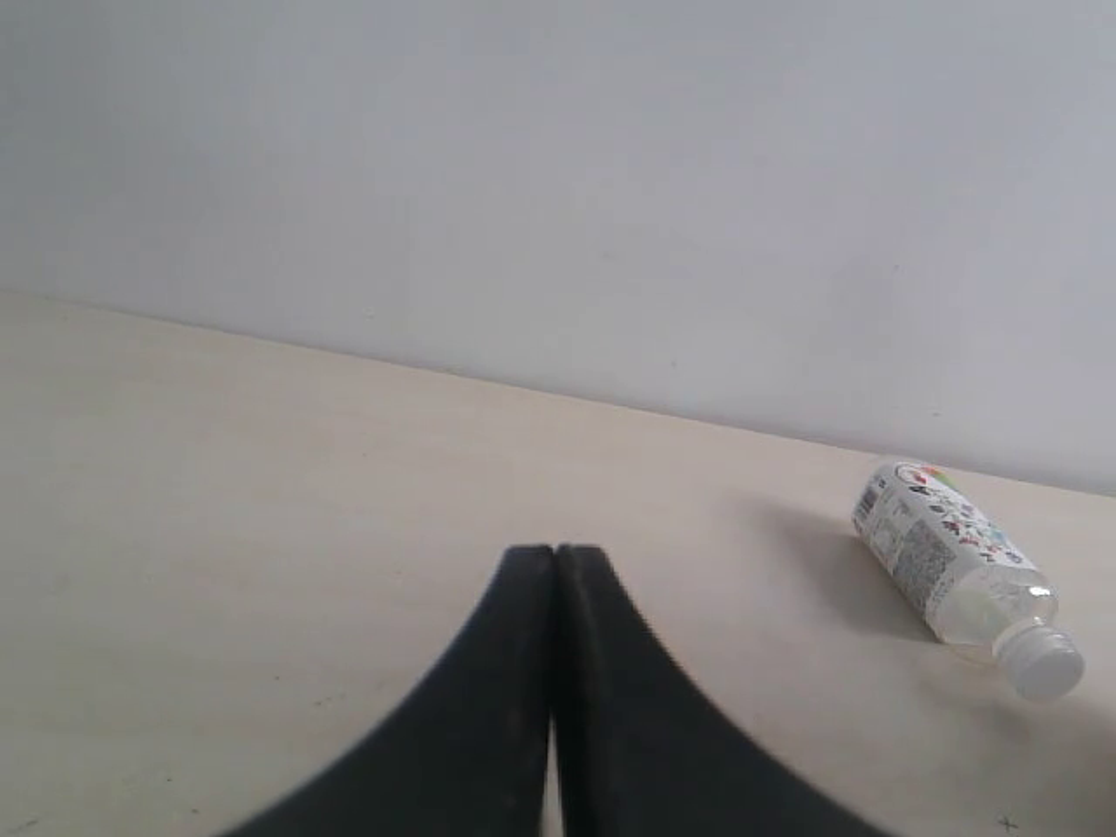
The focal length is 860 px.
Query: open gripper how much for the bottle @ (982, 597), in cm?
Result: approximately 6.8 cm
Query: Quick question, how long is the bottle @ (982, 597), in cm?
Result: approximately 16.5 cm
